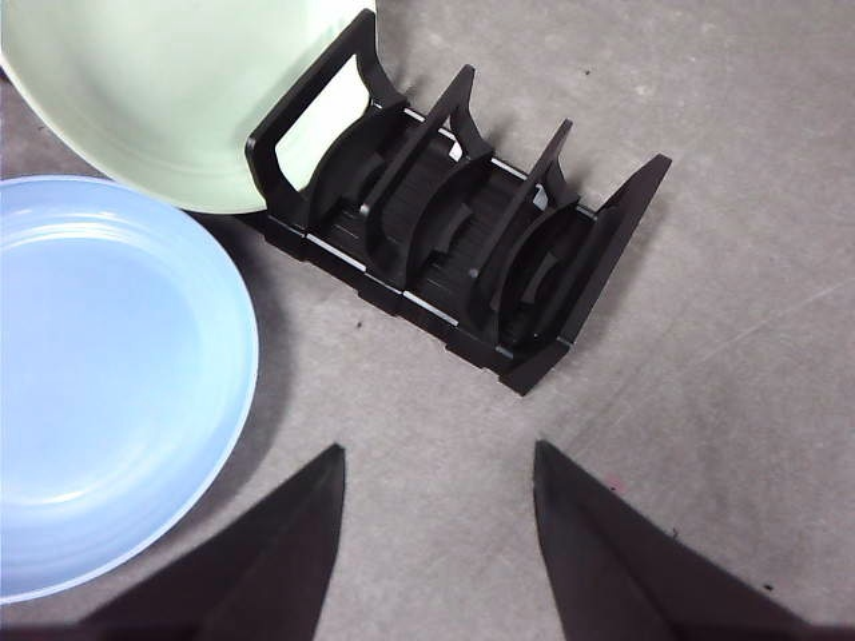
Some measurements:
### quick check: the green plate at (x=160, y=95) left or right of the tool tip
left

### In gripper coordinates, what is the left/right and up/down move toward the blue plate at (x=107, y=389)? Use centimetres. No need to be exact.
left by 16, down by 7

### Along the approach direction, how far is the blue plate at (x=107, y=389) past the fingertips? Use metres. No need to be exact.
0.16

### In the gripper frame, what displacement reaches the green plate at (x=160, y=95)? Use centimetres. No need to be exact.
left by 13, up by 7, forward by 21

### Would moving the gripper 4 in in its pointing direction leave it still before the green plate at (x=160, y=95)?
Yes

